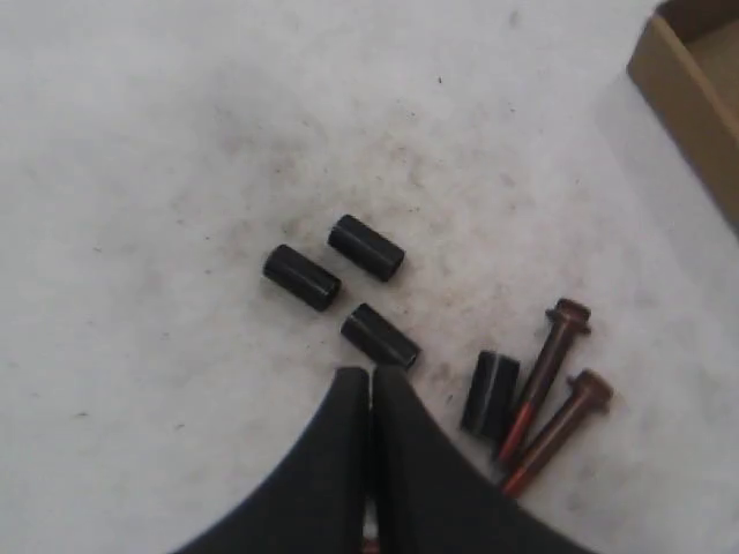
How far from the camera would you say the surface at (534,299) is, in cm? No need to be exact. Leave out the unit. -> 26
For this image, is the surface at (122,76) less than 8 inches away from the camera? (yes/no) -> no
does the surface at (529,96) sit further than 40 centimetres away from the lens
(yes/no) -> no
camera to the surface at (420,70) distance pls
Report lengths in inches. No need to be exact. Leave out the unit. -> 12
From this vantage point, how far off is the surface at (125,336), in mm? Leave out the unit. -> 287
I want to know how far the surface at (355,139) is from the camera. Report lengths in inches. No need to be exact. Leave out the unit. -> 12
